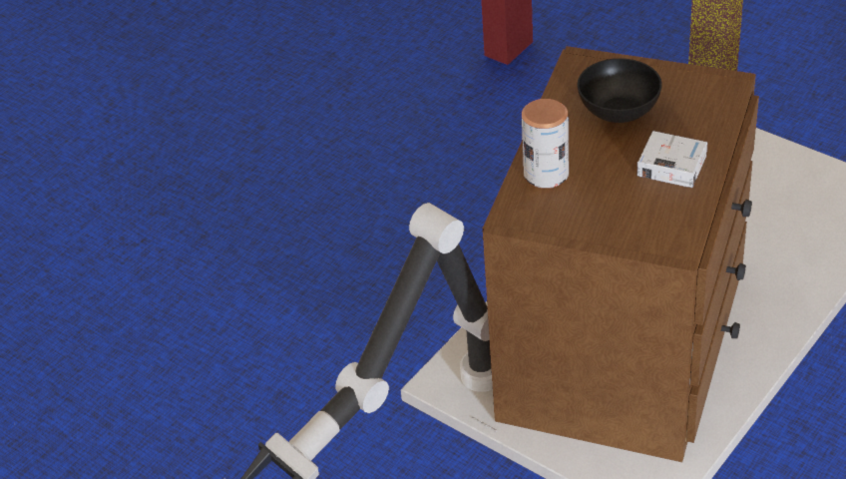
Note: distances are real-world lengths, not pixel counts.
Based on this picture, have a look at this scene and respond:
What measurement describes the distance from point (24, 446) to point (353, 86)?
1.415 meters

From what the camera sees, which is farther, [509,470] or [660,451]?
[509,470]

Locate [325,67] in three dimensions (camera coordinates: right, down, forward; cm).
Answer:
(-27.4, -48.5, 444.8)

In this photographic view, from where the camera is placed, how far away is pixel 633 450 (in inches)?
97.74

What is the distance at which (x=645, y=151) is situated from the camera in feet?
7.605

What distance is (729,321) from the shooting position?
8.757 ft

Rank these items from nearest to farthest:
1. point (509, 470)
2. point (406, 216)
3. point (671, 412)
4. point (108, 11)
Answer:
point (671, 412), point (509, 470), point (406, 216), point (108, 11)

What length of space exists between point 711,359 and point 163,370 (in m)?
1.577

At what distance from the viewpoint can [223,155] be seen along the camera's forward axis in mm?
4203

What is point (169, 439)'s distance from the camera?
3.507 metres

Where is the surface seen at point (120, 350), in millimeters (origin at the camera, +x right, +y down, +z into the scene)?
(-713, 262, 3714)

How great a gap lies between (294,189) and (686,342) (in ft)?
6.447

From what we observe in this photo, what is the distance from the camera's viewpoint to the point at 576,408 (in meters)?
2.458

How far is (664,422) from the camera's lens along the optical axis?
7.910ft

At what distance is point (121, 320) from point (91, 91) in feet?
3.039

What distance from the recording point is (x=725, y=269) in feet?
8.050

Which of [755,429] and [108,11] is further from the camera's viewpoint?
[108,11]

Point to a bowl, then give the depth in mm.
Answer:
(619,89), 2456 mm
